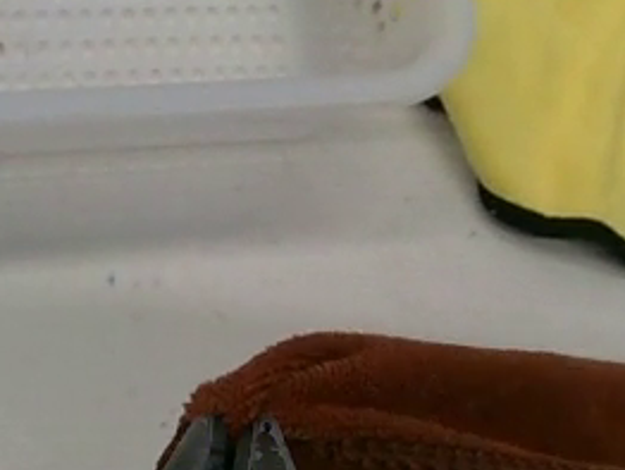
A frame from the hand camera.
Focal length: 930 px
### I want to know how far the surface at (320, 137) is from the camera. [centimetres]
42.1 centimetres

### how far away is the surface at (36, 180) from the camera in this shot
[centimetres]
39.0 centimetres

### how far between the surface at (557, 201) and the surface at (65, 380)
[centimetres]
22.7 centimetres

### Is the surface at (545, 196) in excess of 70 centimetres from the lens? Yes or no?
no

